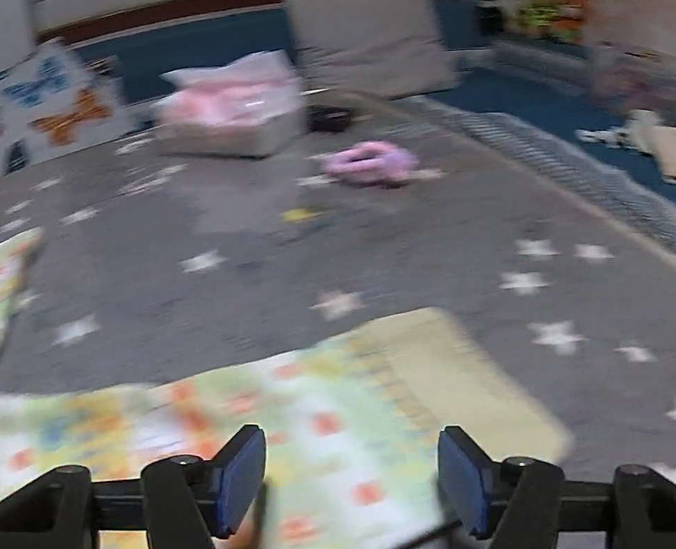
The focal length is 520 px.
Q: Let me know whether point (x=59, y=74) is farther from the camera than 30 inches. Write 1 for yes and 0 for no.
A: 1
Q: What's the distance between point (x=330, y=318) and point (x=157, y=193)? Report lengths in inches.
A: 9.0 inches.
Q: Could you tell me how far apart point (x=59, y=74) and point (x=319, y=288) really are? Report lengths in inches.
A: 61.2 inches.
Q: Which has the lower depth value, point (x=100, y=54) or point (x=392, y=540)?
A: Point (x=392, y=540).
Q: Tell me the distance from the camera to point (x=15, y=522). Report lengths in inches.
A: 2.6 inches.
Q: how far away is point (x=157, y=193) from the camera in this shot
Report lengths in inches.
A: 16.1 inches.
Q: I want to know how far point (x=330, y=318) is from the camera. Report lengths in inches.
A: 10.0 inches.
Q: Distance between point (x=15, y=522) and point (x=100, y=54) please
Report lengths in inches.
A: 74.4 inches.
